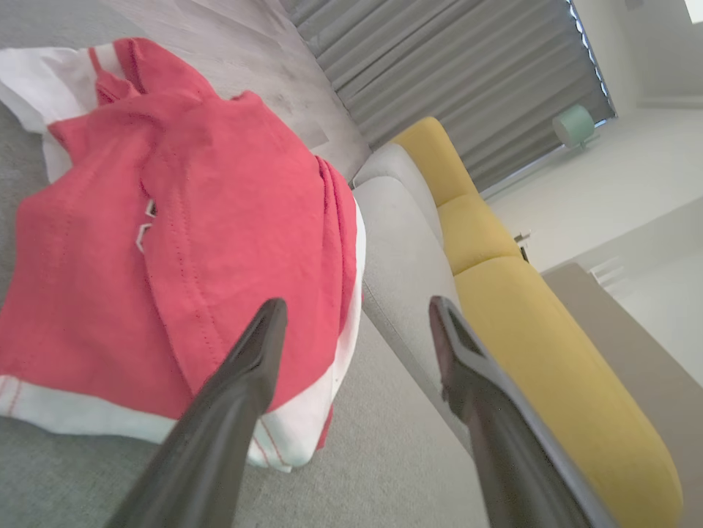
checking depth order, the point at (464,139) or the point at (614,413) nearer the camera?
The point at (614,413).
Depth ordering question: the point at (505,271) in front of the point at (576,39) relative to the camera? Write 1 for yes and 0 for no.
1
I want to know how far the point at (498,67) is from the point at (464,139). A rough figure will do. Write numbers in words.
Sixty-three centimetres.
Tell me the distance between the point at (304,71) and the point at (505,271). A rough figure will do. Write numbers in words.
Two hundred seven centimetres.
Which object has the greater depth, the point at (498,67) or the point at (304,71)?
The point at (498,67).
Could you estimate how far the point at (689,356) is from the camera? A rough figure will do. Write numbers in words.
One hundred twenty-eight centimetres.
